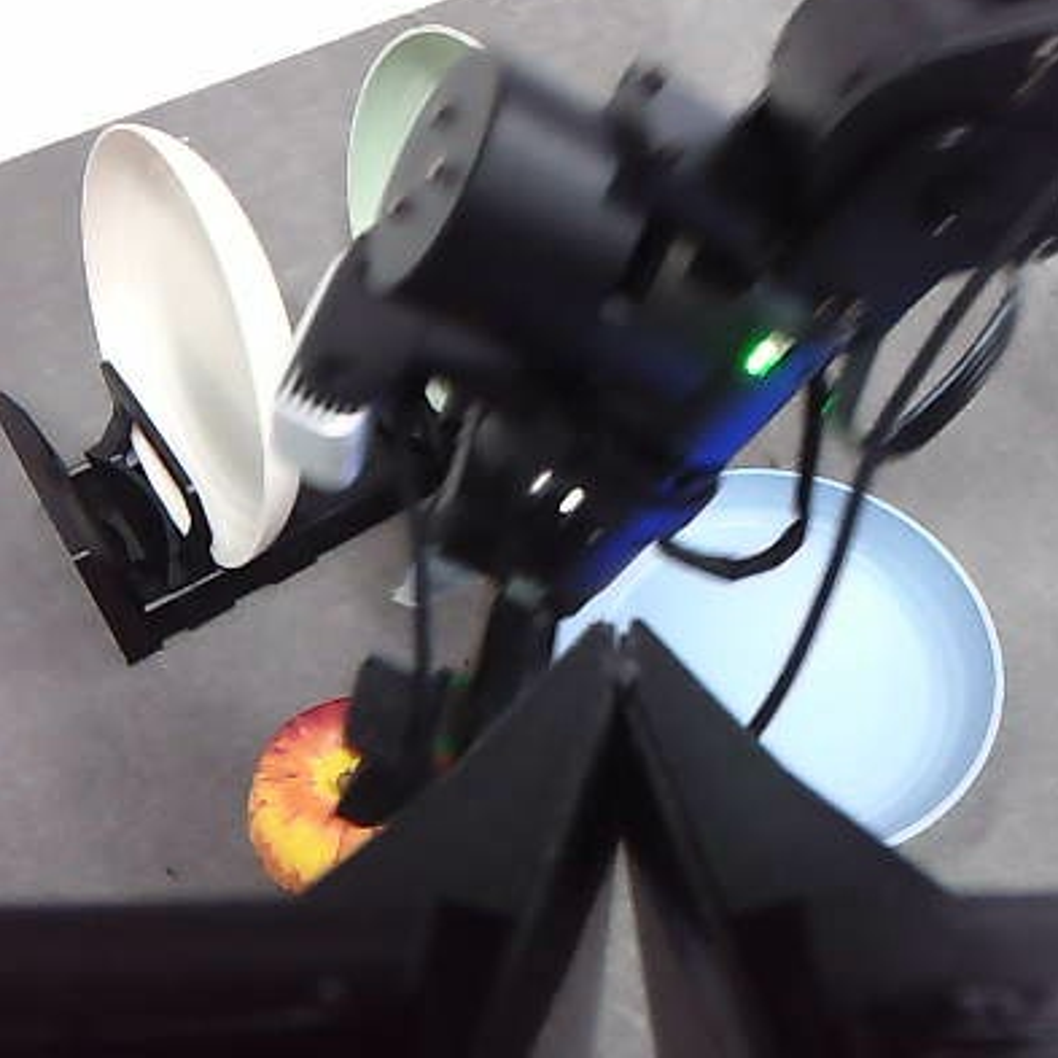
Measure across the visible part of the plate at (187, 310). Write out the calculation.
Actual span ≈ 19.2 cm
Opposite edges: (106, 130), (282, 526)
Apparent span = sqrt((282 - 106)^2 + (526 - 130)^2) = 433 px
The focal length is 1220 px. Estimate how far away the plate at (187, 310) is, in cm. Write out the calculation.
Depth = focal length * actual span / apparent span = 1220 * 19.2 / 433 = 54.1 cm
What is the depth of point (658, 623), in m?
0.56
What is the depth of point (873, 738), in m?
0.52
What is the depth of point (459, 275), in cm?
26.9
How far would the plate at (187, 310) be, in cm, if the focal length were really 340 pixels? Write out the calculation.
Depth = focal length * actual span / apparent span = 340 * 19.2 / 433 = 15.1 cm
